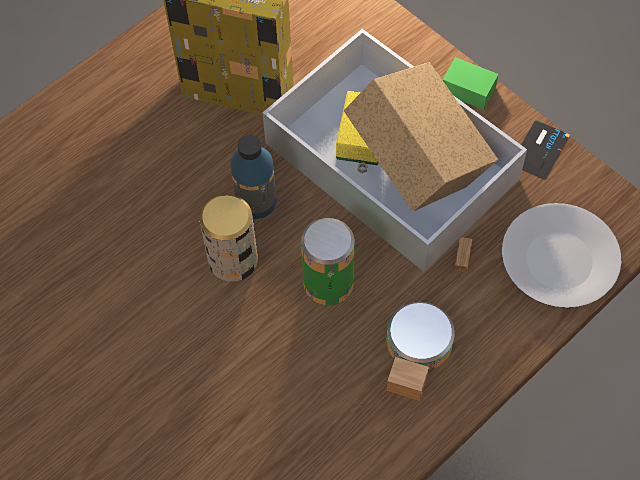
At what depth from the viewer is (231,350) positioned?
4.899 ft

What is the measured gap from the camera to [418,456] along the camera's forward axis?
1421 millimetres

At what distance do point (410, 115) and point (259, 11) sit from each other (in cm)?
23.5

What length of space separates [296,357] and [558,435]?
2.641ft

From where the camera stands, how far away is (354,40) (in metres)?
1.644

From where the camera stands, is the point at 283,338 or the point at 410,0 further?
the point at 410,0

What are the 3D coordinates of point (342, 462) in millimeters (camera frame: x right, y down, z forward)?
(27, 272, 1418)

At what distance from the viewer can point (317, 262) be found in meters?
1.420

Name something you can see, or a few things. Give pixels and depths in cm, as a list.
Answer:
- can [229, 237]: 143.7 cm
- card [542, 148]: 163.6 cm

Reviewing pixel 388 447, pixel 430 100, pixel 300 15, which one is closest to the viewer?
pixel 388 447

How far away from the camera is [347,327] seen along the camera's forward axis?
4.943 feet

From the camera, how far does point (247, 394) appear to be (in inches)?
57.62

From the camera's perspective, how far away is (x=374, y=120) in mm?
1513

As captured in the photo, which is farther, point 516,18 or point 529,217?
point 516,18

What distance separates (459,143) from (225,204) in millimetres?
320

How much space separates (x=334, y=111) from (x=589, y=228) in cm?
39.7

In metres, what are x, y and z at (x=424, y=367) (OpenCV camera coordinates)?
(0.130, 0.159, 1.443)

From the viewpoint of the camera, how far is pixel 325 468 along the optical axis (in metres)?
1.415
